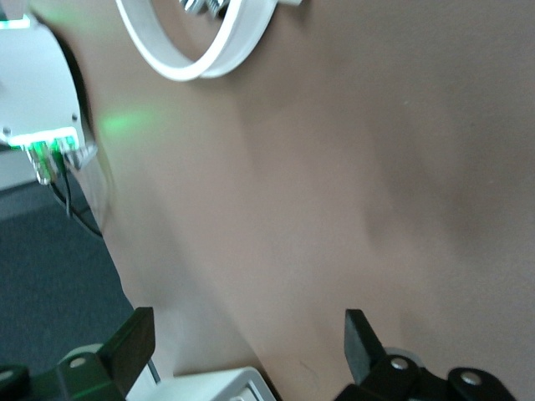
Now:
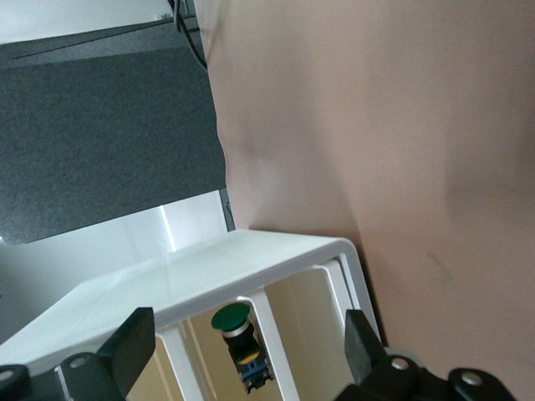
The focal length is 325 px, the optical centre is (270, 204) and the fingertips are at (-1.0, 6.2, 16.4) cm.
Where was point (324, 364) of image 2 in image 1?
out of view
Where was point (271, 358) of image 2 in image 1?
out of view
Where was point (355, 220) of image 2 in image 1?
[252, 349]
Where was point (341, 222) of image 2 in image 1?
[244, 352]
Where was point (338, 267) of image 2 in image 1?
[250, 393]
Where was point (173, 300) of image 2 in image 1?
out of view
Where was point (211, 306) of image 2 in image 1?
out of view
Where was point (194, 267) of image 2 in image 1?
out of view
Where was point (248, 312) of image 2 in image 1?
out of view
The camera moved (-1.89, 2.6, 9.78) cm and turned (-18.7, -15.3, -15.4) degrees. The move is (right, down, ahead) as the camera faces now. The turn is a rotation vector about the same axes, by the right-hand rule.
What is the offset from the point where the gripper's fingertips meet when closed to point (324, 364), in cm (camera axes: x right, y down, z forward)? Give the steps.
Same point in image 1: out of view, so can't triangulate
Depth ≈ 28.9 cm
Right of the camera ≈ 4.9 cm
Down from the camera ≈ 14.4 cm
From the fingertips = (right, down, depth) − fingertips = (4.9, 14.4, 28.9) − (-1.0, 6.2, 16.4) = (5.9, 8.2, 12.5) cm
Would closing now pinch that exact spot? no
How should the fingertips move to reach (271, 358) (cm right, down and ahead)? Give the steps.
Same point in image 1: out of view, so can't triangulate
Depth ≈ 24.3 cm
Right of the camera ≈ 0.1 cm
Down from the camera ≈ 11.7 cm
From the fingertips = (right, down, depth) − fingertips = (0.1, 11.7, 24.3) − (-1.0, 6.2, 16.4) = (1.1, 5.5, 7.9) cm
Would closing now pinch that exact spot? no
